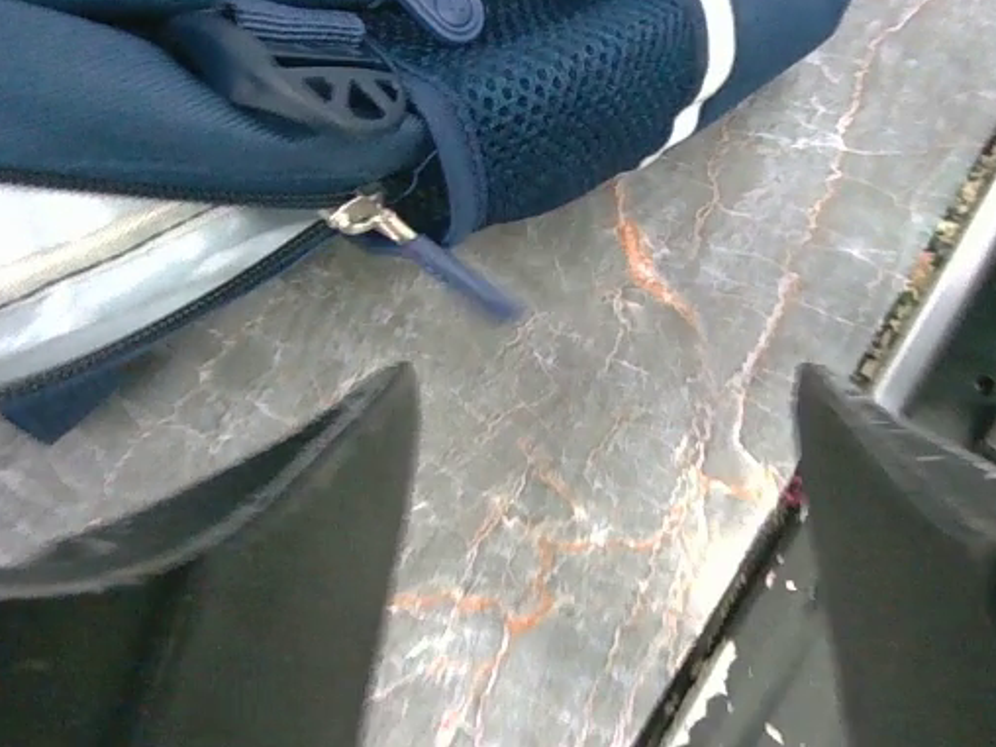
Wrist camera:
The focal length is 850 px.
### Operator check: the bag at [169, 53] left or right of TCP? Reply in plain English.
Left, no doubt.

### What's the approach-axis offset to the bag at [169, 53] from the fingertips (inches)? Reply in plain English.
2.3in along the approach axis.

